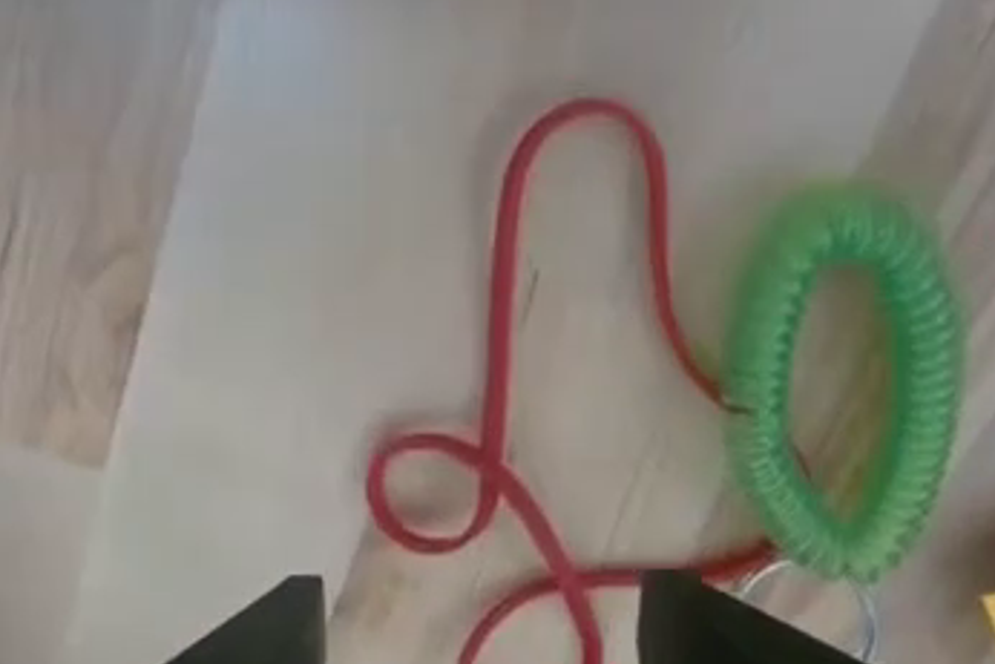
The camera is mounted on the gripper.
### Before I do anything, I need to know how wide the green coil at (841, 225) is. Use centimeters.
around 3.4 centimeters

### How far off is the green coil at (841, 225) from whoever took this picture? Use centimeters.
around 13.1 centimeters

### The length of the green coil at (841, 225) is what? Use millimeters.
around 59 millimeters

